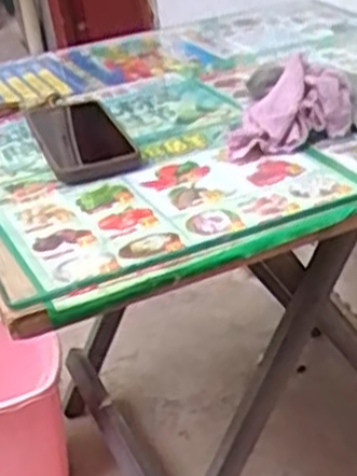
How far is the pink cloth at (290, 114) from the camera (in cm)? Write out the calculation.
Endpoints: (231, 132), (350, 131)
Real span ≈ 11.1 cm
Span in the image = √((350 - 231)² + (132 - 131)²) = 119 px
Focal length ≈ 810 px
Distance from the camera = focal length · real span / span in the image = 810 · 11.1 / 119 = 75.6 cm
